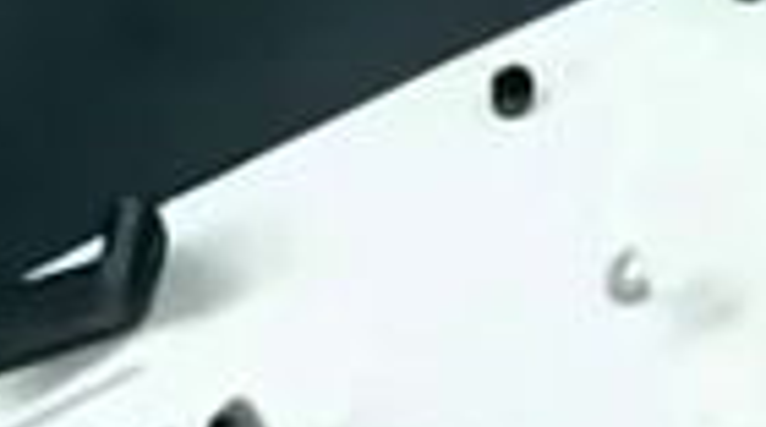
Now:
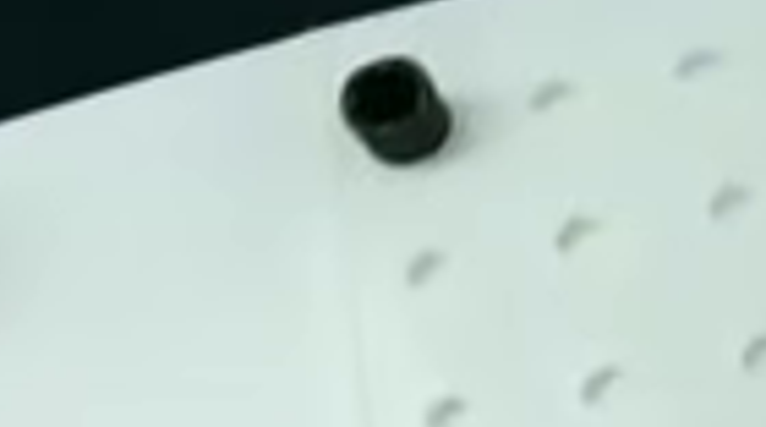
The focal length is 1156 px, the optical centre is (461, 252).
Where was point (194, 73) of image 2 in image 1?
[381, 102]
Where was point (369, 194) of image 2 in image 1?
[508, 135]
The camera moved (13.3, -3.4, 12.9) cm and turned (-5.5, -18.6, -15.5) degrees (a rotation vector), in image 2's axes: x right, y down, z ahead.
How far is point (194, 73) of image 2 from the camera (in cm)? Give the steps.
Same point in image 1: (381, 102)
Lens distortion: too large to triangulate
Depth by eye ≈ 16.9 cm
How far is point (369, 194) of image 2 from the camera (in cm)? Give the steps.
Same point in image 1: (508, 135)
Lens distortion: small
Without the rotation = (508, 135) rotated by (5.5, 18.6, 15.5) degrees = (952, 81)
Disparity in x = 952 - 369 = 583 px
Pixels from centre = 952 - 461 = 491 px
Depth = (focal length × move right - pixels from centre × move ahead) / disparity = (1156 × 13.3 - 491 × 12.9) / 583 = (15374.8 - 6333.9) / 583 = 9040.9 / 583 = 15.5 cm
